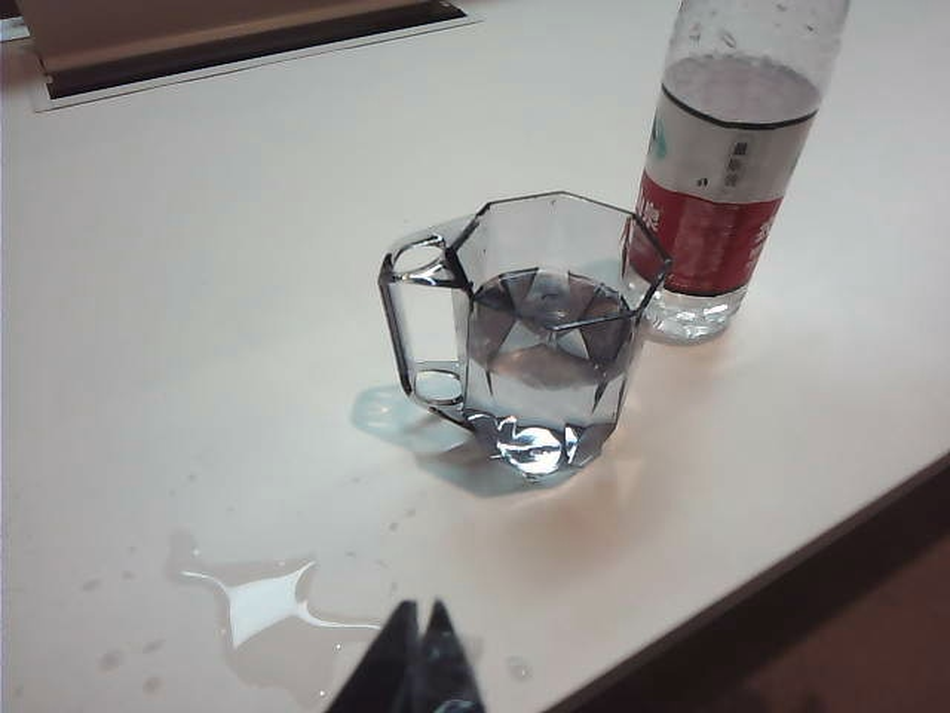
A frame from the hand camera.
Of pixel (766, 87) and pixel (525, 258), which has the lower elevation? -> pixel (525, 258)
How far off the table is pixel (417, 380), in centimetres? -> 2.3 cm
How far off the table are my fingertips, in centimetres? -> 16.0 cm
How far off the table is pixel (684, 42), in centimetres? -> 14.5 cm
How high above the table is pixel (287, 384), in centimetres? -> 0.0 cm
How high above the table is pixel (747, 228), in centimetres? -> 7.1 cm
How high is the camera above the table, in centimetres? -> 25.6 cm
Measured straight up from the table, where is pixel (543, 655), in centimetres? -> 0.0 cm
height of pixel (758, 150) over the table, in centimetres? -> 11.1 cm
